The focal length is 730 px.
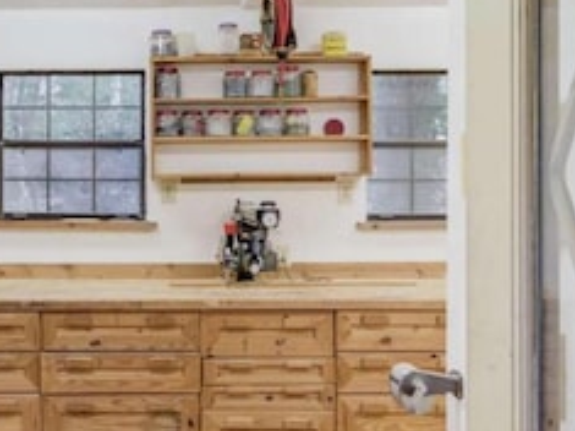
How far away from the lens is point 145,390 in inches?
126

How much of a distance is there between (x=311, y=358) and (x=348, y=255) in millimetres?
807

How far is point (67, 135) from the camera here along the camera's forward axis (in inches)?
148

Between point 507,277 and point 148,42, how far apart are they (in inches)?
125

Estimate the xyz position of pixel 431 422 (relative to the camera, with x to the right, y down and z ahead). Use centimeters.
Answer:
(60, 90, 342)

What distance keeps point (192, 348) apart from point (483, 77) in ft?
8.27

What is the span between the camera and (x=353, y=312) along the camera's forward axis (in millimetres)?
3357

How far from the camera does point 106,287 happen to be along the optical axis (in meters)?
3.50

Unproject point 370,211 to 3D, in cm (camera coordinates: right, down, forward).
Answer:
(41, -3, 404)

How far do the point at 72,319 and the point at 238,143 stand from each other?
1.26 metres

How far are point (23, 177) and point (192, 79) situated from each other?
1045 millimetres

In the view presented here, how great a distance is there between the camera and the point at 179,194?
3.83 m

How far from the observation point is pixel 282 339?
3.31 meters

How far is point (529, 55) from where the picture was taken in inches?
33.2

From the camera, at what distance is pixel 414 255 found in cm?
404

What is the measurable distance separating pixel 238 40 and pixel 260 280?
1.24m

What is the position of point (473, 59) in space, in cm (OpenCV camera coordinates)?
(22, -20, 95)

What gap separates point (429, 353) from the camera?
11.3ft
